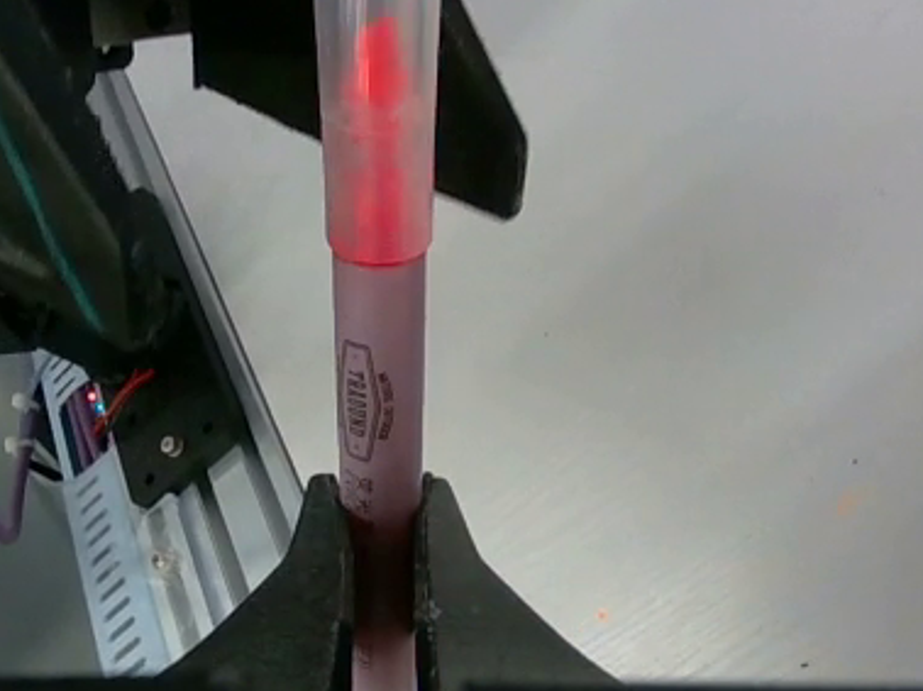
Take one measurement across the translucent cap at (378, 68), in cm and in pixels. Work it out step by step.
Real size ≈ 1.2 cm
Edges: (318, 68), (435, 68)
Size in the image = 435 − 318 = 117 px
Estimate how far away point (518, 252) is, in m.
0.396
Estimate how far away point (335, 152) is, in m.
0.101
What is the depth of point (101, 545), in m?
0.468
